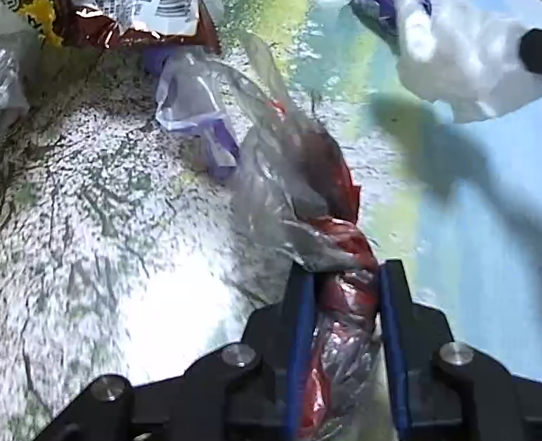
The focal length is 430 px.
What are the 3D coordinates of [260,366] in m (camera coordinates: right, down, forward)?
(-0.003, 0.029, 0.081)

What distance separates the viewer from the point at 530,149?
0.21 metres

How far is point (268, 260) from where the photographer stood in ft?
0.50

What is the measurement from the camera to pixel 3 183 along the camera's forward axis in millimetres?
144

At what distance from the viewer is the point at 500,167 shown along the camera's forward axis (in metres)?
0.20

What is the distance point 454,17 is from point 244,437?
0.17 metres

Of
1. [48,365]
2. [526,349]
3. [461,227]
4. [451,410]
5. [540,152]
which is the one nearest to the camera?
[451,410]

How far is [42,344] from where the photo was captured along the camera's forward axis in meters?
0.12

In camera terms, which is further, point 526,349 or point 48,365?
point 526,349

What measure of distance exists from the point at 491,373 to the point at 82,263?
0.12 m

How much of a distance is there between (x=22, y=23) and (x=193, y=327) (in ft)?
0.44

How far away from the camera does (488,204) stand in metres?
0.19

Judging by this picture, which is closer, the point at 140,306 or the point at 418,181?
the point at 140,306

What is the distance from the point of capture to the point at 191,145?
0.17 metres

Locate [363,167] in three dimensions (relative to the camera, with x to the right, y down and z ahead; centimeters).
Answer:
(4.0, -2.3, 18.3)

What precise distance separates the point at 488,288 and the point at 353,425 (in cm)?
8.1

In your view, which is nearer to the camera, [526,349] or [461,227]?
[526,349]

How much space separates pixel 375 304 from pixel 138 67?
0.15 m

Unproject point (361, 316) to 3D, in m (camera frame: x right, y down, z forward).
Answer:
(0.023, 0.025, 0.109)

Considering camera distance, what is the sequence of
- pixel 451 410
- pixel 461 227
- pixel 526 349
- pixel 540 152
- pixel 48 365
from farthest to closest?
pixel 540 152 > pixel 461 227 > pixel 526 349 > pixel 48 365 > pixel 451 410

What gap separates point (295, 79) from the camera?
0.675 ft

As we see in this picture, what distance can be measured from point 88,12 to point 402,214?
15.3 cm

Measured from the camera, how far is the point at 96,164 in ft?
0.52
